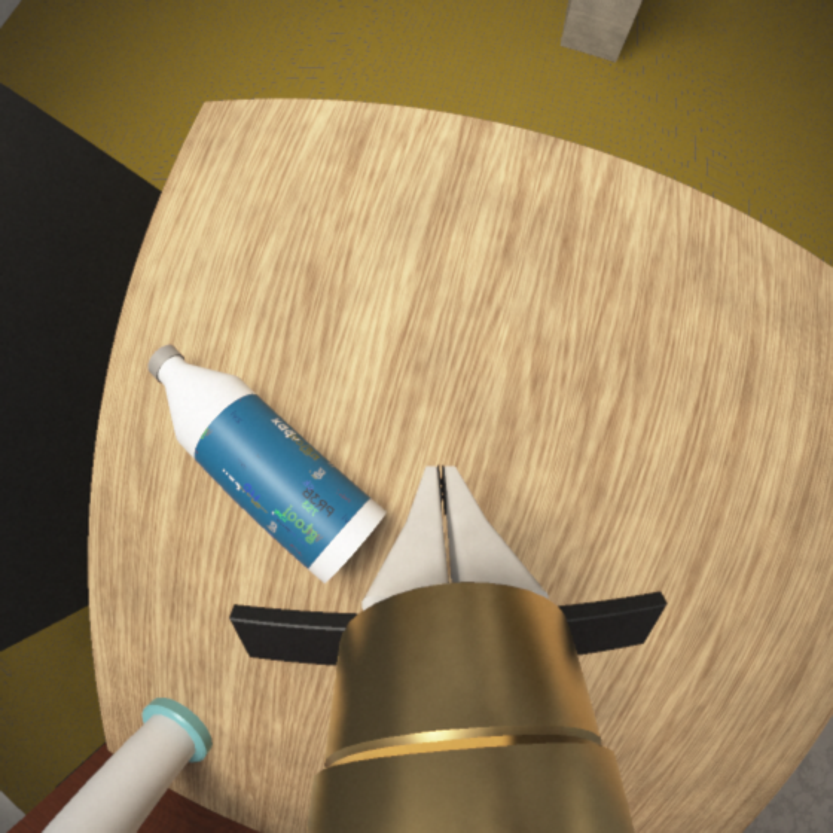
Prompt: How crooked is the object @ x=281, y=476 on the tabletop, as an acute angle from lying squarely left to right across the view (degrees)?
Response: roughly 40°

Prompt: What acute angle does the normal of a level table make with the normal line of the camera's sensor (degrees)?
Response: roughly 5°

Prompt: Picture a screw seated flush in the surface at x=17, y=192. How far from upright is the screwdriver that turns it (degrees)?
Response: roughly 90°

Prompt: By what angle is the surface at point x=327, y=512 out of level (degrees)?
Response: roughly 32°

